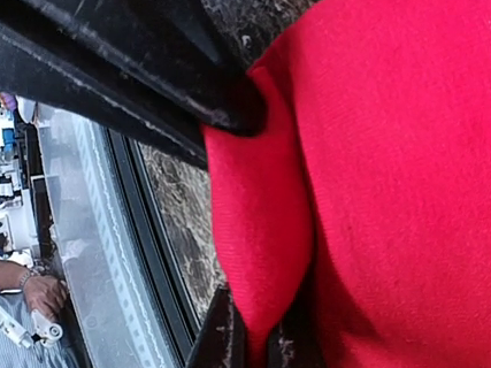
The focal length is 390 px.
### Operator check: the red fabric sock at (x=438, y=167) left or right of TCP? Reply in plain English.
The red fabric sock at (x=438, y=167) is positioned to the gripper's right.

